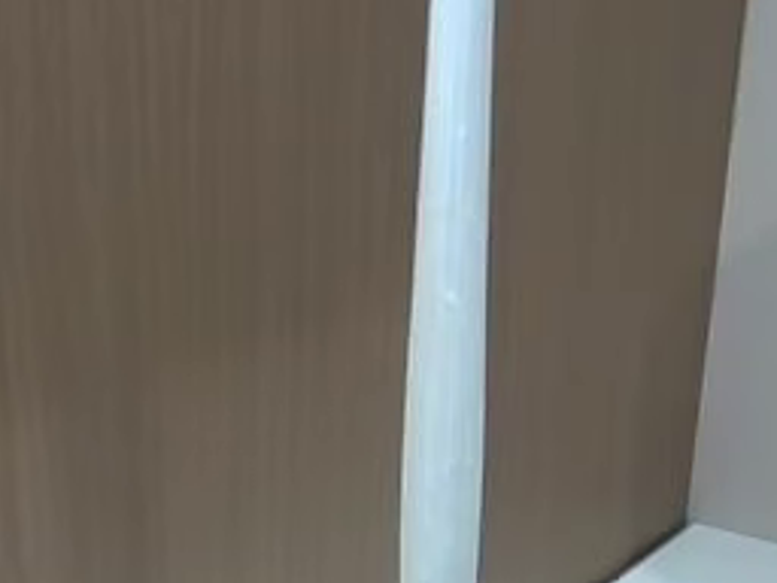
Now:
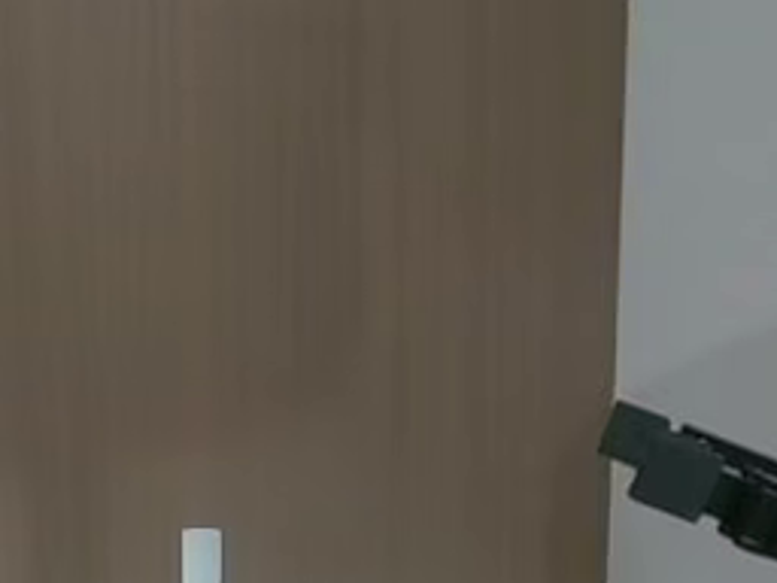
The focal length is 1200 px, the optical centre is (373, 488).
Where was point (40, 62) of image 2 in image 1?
out of view
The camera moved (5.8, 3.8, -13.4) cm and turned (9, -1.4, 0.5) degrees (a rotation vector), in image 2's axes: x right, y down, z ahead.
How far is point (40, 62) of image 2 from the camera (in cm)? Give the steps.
In image 1: out of view, so can't triangulate
Depth by eye ~ 46.1 cm
